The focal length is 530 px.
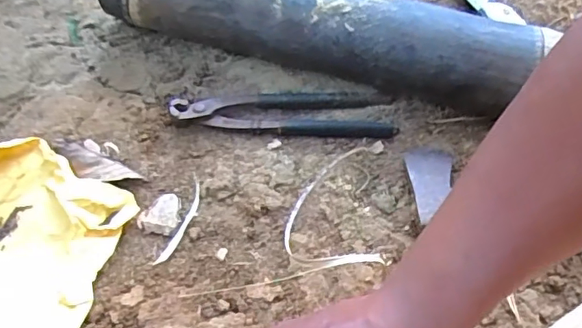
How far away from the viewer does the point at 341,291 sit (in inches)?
16.98

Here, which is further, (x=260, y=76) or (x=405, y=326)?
(x=260, y=76)

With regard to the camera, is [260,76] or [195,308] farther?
[260,76]

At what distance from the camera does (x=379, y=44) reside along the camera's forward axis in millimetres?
498

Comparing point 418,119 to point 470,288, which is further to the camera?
point 418,119

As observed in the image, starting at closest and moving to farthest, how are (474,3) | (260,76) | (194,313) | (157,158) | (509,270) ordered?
(509,270), (194,313), (157,158), (260,76), (474,3)

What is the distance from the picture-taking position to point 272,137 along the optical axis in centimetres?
51.7

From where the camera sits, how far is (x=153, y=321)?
1.366 feet

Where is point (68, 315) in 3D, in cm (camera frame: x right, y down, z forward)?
(-16.8, 11.5, 41.3)

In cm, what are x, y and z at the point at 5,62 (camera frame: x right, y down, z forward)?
(-29.2, -10.4, 56.2)

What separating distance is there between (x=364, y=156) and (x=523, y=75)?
0.537ft

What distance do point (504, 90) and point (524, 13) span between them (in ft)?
0.732

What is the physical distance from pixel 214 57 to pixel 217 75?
3.1 cm

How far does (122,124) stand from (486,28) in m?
0.358

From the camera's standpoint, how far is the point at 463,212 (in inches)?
12.07

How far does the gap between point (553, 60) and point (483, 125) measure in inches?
10.37

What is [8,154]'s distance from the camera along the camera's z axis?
49.0 centimetres

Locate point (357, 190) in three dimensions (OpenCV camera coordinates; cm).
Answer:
(6.2, 2.4, 48.8)

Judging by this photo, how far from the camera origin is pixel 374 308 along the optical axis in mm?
329

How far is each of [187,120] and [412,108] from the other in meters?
0.229

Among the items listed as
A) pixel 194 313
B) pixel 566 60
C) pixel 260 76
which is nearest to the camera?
pixel 566 60

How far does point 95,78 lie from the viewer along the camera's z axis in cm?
55.5

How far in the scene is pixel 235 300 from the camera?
0.428 meters
